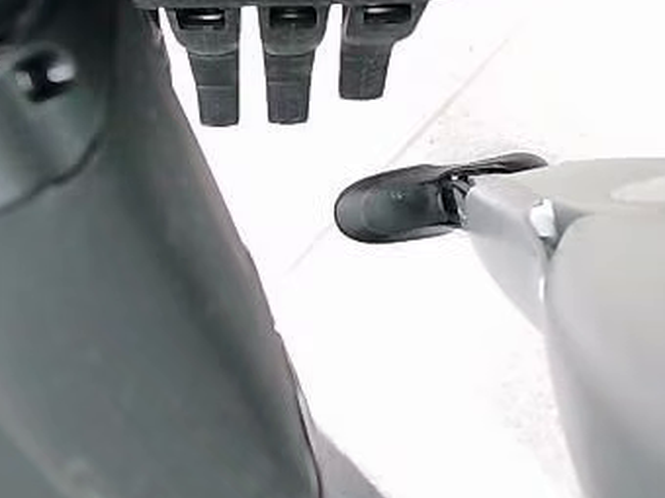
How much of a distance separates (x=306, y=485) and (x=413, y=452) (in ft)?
1.78

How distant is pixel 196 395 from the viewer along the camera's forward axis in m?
0.09

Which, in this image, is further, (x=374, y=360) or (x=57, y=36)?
(x=374, y=360)

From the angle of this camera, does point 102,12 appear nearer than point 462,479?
Yes

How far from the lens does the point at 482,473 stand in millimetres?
622

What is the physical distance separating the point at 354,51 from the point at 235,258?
0.08 metres

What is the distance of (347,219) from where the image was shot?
23.05 inches

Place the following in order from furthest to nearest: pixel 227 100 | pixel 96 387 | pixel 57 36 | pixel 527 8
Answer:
pixel 527 8 → pixel 227 100 → pixel 96 387 → pixel 57 36

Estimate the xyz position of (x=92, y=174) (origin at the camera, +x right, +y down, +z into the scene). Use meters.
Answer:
(-0.026, -0.008, 0.062)

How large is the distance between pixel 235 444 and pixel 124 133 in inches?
2.12

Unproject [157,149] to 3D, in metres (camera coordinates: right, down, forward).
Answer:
(-0.021, -0.012, 0.070)

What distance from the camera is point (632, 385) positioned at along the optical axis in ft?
0.59

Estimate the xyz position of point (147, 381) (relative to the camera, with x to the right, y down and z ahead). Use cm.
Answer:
(-2.5, 1.8, 7.9)

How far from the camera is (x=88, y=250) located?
0.215 feet

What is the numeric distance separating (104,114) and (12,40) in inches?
0.47

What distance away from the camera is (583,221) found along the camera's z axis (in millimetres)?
311

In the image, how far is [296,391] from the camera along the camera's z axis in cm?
11.5

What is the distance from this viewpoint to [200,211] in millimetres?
80

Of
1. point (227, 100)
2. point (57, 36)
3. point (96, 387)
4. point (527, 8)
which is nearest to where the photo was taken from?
point (57, 36)

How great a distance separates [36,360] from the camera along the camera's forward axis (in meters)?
0.07

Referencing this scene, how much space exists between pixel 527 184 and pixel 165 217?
44.5cm

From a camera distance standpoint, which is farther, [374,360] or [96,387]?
[374,360]

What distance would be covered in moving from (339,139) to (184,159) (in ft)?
1.72
